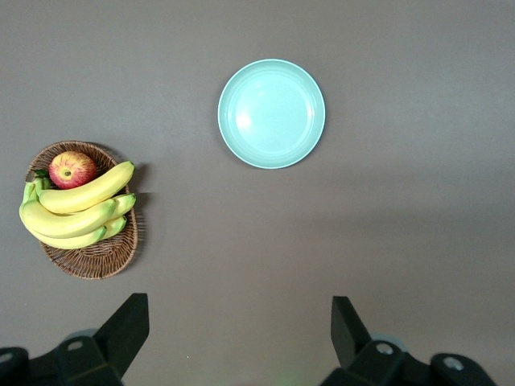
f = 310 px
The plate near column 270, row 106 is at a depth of 593 millimetres.
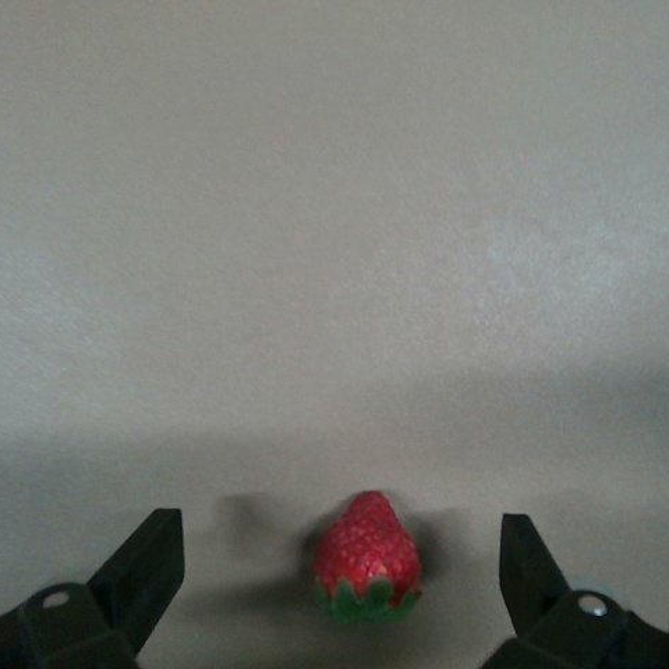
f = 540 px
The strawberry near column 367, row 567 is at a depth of 139 millimetres.
